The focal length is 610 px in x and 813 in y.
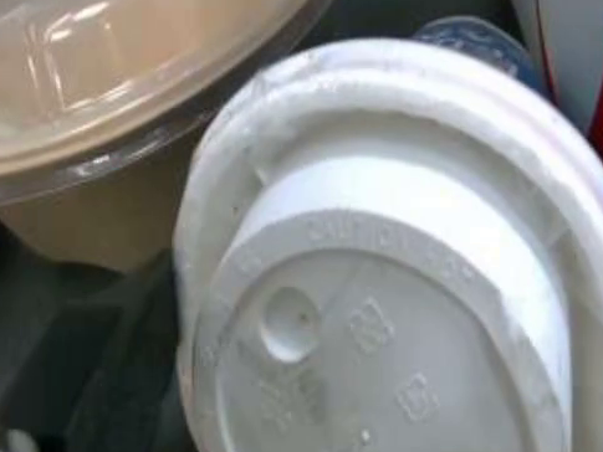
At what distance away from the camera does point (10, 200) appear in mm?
162

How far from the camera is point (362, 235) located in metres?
0.10

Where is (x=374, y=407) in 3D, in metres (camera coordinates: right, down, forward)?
(0.013, 0.025, 0.106)

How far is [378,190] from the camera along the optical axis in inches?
3.84

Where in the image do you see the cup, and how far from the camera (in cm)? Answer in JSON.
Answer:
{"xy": [400, 330], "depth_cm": 10.1}

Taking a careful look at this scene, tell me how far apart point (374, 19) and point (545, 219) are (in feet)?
0.82

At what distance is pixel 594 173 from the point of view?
10.0cm

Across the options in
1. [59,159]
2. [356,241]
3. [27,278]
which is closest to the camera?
[356,241]

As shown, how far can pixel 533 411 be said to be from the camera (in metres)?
0.10

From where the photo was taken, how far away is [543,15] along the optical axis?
0.617ft

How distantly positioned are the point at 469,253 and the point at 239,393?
5.0 centimetres

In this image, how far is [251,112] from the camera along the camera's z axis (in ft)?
0.36

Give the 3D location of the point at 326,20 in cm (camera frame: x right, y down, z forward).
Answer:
(1.5, -8.7, 34.4)

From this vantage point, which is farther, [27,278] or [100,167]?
[27,278]

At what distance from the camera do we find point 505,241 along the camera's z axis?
97 mm

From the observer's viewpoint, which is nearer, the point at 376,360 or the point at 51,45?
the point at 376,360

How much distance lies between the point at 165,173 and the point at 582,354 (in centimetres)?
13.2

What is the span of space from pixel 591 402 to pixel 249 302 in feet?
0.20
